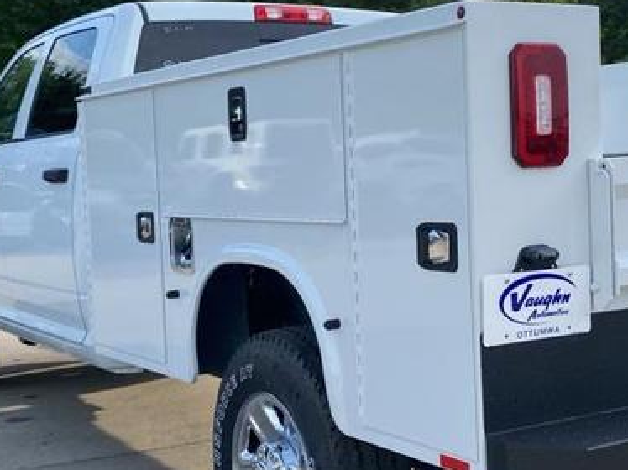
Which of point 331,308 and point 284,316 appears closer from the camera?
point 331,308

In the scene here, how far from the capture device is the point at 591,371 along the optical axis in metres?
3.36

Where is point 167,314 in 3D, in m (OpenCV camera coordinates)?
(-0.56, 0.31, 4.93)

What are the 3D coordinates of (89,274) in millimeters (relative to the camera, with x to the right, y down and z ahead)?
(-982, 175, 5709)

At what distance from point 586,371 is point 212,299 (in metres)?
1.79

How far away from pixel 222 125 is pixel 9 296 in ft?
9.68

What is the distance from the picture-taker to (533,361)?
3255 mm

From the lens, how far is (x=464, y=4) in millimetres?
3105

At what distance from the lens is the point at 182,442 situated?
6762mm

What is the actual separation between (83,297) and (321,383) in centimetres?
219

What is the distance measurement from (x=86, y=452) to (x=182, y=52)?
2.18m

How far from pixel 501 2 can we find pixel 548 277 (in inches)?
28.1

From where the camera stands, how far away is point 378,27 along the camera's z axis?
3.39 meters

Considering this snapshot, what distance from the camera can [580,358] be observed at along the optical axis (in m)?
3.33

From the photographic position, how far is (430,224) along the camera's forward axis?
3306mm

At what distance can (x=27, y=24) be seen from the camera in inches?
844

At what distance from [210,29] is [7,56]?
18.5 metres

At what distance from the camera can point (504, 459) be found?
3146 mm

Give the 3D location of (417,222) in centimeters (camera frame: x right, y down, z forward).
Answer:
(28, -3, 336)
